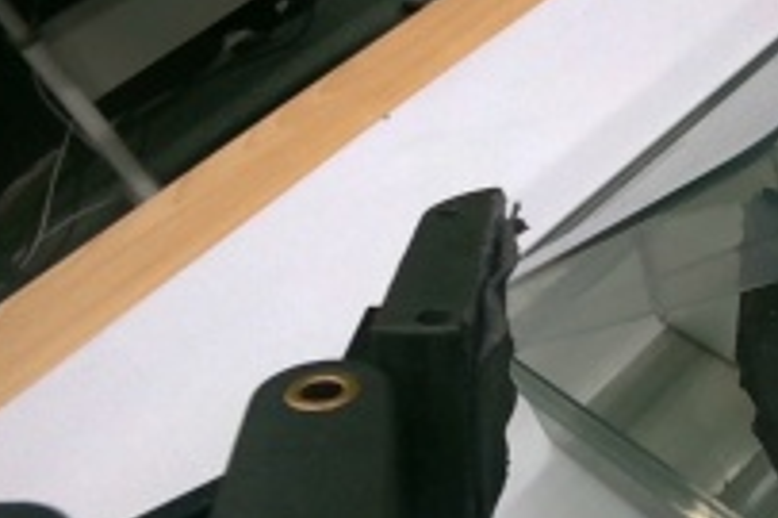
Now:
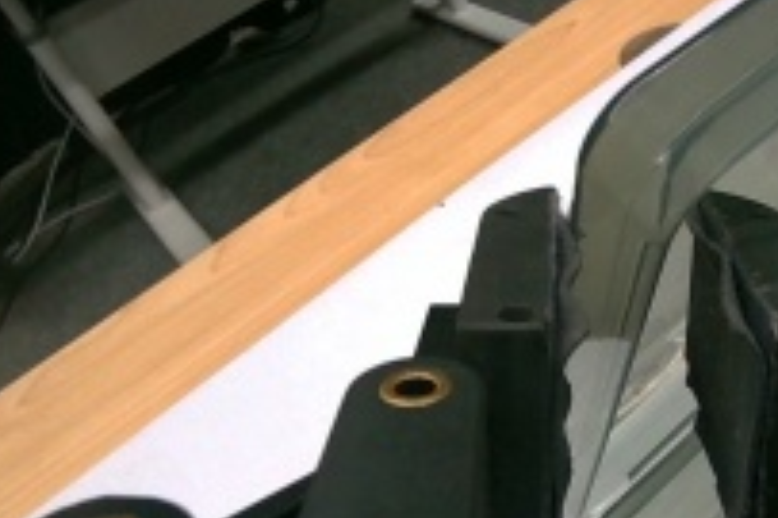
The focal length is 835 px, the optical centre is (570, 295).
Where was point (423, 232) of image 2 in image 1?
[370, 142]
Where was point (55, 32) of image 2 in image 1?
[48, 37]
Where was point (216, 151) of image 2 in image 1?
[214, 151]
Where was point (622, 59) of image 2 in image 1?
out of view
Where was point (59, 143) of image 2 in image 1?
[59, 152]
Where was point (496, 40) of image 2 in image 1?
hidden
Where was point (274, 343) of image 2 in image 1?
[224, 250]
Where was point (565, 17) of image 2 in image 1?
out of view
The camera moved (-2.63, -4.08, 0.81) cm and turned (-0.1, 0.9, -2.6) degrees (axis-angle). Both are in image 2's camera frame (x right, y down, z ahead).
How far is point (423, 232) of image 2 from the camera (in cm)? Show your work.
Same point in image 1: (370, 142)
Lens distortion: small
Without the rotation = (370, 142) rotated by (0.1, -0.9, 2.6) degrees = (363, 131)
Disparity in y = 131 − 232 = -101 px
Pixels from centre = 131 − 295 = -164 px
Depth = (focal length × move down − pixels from centre × move ahead) / disparity = (835 × (-4.08) − (-164) × 0.81) / (-101) = (-3406.8 − (-132.84)) / (-101) = -3273.96 / (-101) = 32.4 cm
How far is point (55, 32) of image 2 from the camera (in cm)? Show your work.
Same point in image 1: (48, 37)
Lens distortion: small
Without the rotation = (48, 37) rotated by (0.1, -0.9, 2.6) degrees = (42, 9)
Disparity in y = 9 − 32 = -23 px
Pixels from centre = 9 − 295 = -286 px
Depth = (focal length × move down − pixels from centre × move ahead) / disparity = (835 × (-4.08) − (-286) × 0.81) / (-23) = (-3406.8 − (-231.66)) / (-23) = -3175.14 / (-23) = 138.0 cm
